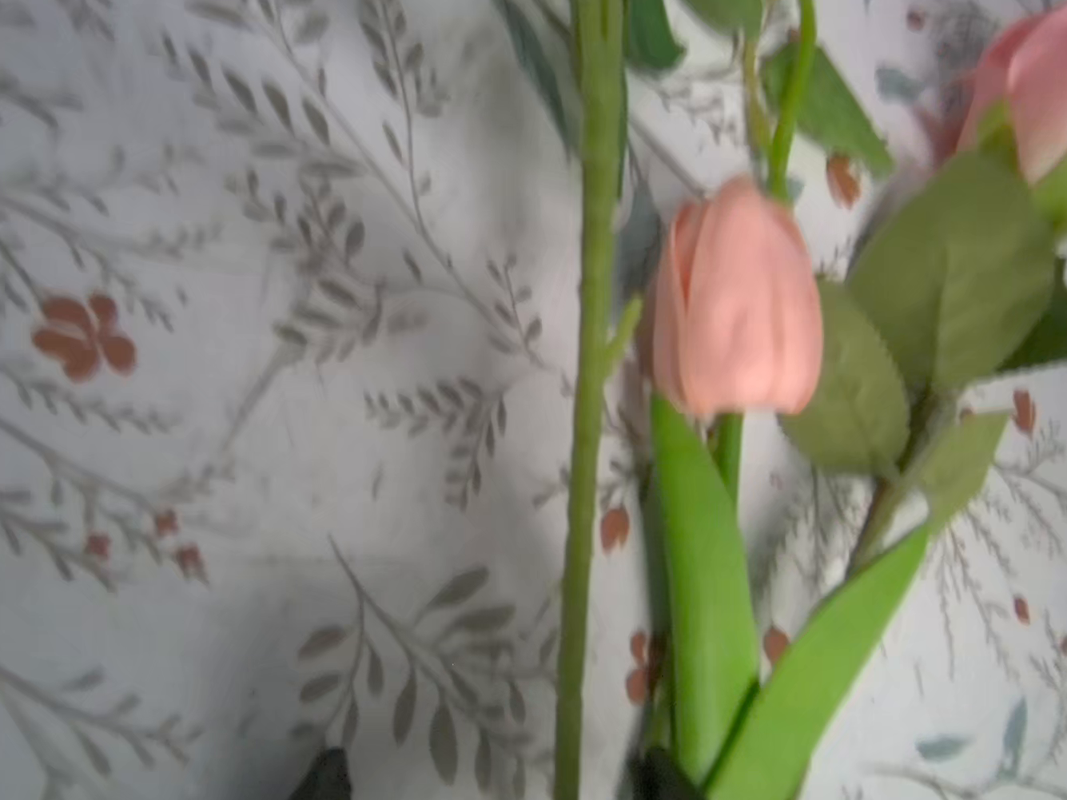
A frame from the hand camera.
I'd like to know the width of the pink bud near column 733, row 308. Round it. 3 centimetres
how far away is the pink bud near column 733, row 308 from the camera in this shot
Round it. 10 centimetres
